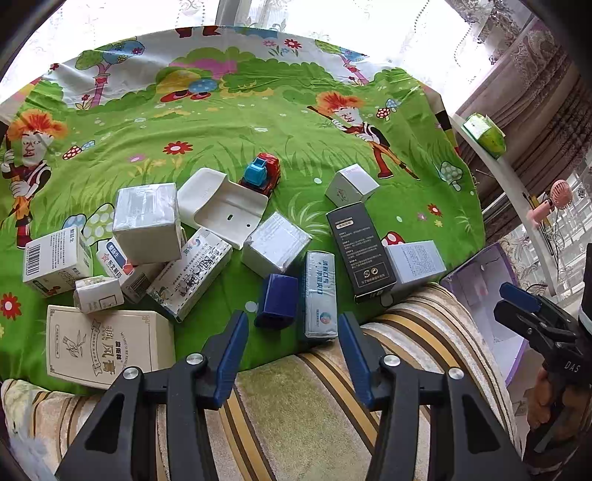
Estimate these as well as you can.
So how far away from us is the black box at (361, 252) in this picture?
about 19.1 cm
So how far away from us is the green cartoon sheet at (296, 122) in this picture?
about 33.9 cm
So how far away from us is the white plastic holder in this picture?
about 22.2 cm
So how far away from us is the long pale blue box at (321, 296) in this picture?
about 17.2 cm
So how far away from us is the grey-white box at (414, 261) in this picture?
about 21.1 cm
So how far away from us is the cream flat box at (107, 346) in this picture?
about 9.6 cm
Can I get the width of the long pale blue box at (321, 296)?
about 2.6 cm
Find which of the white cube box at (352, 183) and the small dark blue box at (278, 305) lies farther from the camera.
the white cube box
